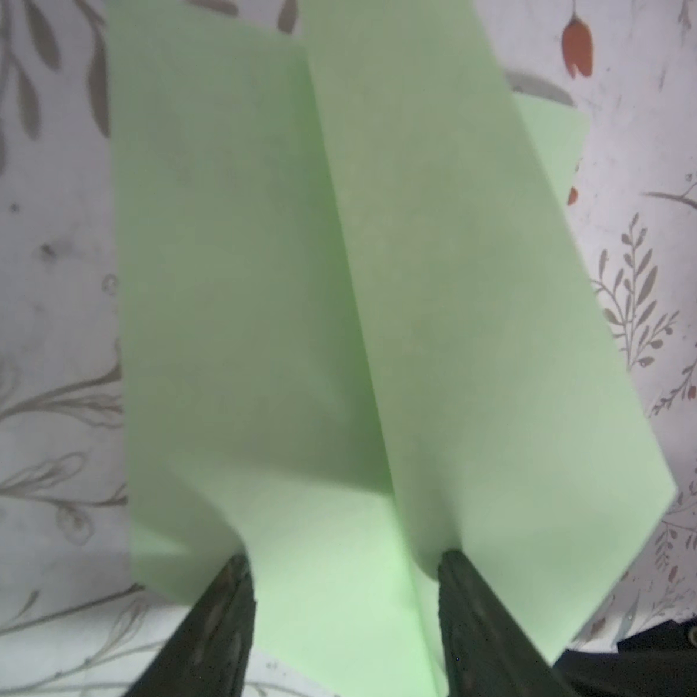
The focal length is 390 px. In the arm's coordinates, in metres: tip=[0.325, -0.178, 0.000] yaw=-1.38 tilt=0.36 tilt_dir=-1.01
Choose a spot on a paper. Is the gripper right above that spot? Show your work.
Paper: at (263, 469)
Where the gripper would land: (334, 547)
Gap right in the picture ≈ -0.016 m
Gap up in the picture ≈ 0.026 m
Picture right, in the arm's axes = (cos(yaw), sin(yaw)) = (cos(-1.38), sin(-1.38)) = (0.190, -0.982)
Picture up, in the arm's axes = (-sin(yaw), cos(yaw)) = (0.982, 0.190)
Move = gap right * picture right + gap up * picture up = -0.016 * (0.190, -0.982) + 0.026 * (0.982, 0.190) = (0.022, 0.021) m
New position = tip + move = (0.325, -0.178) + (0.022, 0.021) = (0.347, -0.157) m
Distance to move = sqrt(0.022^2 + 0.021^2) = 0.030 m
Lined up (within 0.02 m)? 0.030 >= 0.02, so no
